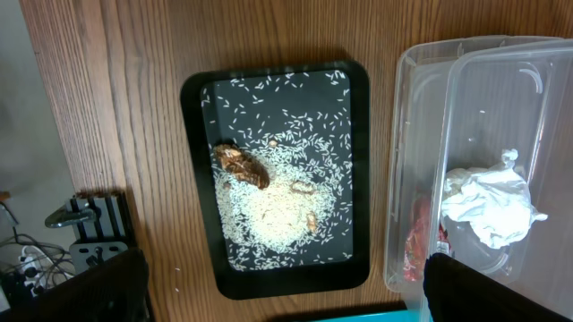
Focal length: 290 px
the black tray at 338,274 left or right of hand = right
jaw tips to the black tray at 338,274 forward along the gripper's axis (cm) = 21.6
